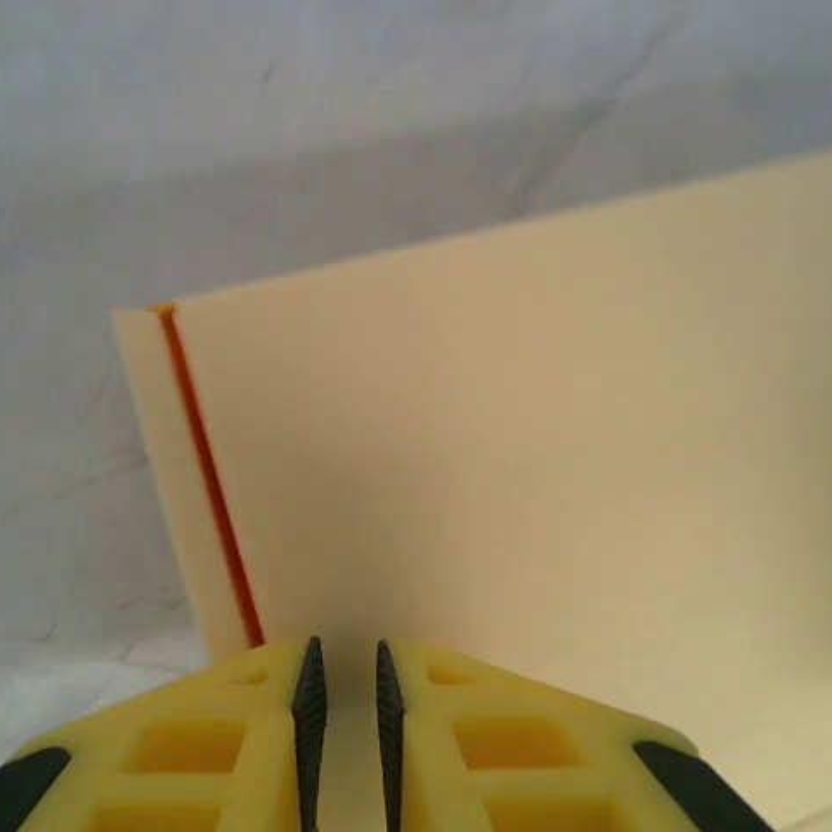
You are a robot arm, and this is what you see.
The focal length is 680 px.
left or right from the gripper to the paper box at (543, 451) = right
wrist-cam vertical offset from the gripper's centerline to the paper box at (543, 451) (inches; positive means up) = 0.8
